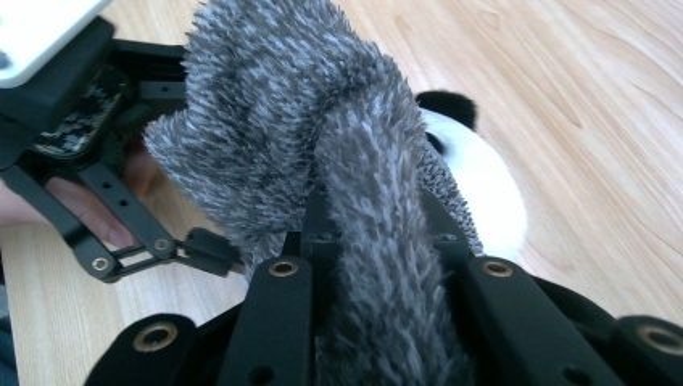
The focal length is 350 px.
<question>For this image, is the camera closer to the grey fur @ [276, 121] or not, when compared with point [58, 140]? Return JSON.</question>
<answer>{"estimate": true}</answer>
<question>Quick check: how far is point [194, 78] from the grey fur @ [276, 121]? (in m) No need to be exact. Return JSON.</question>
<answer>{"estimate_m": 0.03}</answer>
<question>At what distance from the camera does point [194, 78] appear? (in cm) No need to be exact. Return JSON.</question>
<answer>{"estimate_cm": 11}</answer>
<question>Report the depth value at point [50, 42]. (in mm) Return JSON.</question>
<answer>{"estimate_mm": 115}</answer>
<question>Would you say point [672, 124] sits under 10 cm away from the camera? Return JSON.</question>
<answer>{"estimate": false}</answer>
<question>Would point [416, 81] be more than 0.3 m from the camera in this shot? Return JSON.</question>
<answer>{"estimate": false}</answer>
